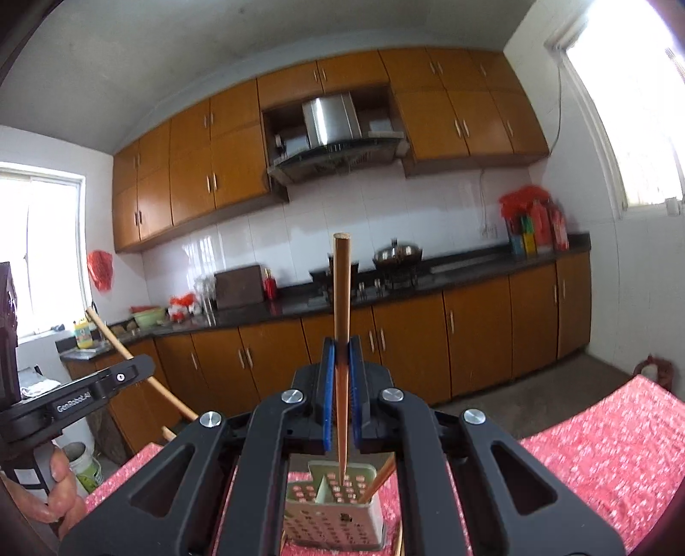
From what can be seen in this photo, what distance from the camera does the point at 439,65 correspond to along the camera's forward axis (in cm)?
133.9

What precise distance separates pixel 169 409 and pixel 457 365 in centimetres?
194.6

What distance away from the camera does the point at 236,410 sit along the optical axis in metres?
1.468

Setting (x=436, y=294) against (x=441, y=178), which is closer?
(x=436, y=294)

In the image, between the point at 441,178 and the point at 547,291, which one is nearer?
the point at 547,291

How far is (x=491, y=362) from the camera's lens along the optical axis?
1304 millimetres

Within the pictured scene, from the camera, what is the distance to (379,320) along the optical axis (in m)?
1.333

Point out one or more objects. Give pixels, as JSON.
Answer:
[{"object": "white bucket", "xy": [86, 466]}]

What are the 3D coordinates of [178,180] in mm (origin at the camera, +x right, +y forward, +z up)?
(-1198, 1575, 718)

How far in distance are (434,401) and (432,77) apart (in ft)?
6.913

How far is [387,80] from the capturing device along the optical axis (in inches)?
54.89

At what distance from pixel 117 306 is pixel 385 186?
2.425 metres

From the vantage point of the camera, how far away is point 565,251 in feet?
3.973

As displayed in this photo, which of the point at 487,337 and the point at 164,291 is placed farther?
the point at 164,291

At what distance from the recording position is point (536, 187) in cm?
154.2

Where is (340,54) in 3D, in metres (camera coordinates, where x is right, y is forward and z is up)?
(-0.015, 1.396, 1.616)

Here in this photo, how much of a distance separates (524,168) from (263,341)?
2.348 metres

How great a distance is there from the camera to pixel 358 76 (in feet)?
4.616
